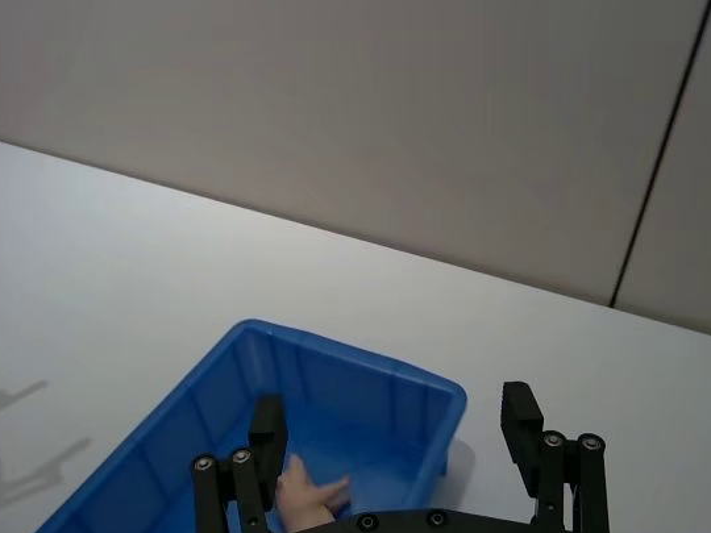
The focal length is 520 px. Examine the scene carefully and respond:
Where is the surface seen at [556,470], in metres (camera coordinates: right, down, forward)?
(0.055, 0.056, 0.139)

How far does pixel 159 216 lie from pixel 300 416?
358 mm

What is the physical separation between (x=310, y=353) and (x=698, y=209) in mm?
329

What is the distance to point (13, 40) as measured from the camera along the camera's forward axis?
27.15 inches

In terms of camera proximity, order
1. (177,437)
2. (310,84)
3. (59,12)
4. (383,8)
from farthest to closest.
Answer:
(59,12) > (310,84) > (383,8) > (177,437)

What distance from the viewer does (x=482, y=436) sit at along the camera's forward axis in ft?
1.249

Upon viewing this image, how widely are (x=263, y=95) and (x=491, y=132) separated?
244 mm

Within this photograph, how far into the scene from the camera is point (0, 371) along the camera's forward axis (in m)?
0.463

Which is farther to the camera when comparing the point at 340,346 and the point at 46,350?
the point at 46,350

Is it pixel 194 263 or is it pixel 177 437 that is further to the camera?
pixel 194 263

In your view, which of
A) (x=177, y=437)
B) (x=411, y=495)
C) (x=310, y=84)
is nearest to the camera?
(x=411, y=495)

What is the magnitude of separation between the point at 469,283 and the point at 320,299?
150 millimetres

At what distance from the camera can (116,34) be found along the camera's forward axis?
1.966 feet

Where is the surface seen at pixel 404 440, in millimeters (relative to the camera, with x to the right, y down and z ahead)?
(36, 126, 373)

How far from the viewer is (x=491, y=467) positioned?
1.180ft

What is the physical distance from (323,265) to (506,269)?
190 mm

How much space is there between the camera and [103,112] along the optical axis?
685 mm

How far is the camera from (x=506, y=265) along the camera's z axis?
52.2cm

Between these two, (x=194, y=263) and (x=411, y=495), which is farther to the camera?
(x=194, y=263)

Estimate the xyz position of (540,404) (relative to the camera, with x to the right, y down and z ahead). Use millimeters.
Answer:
(146, 109, 401)

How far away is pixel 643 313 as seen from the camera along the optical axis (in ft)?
1.564

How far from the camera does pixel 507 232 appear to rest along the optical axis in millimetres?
500

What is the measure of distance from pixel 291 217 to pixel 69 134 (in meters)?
0.372
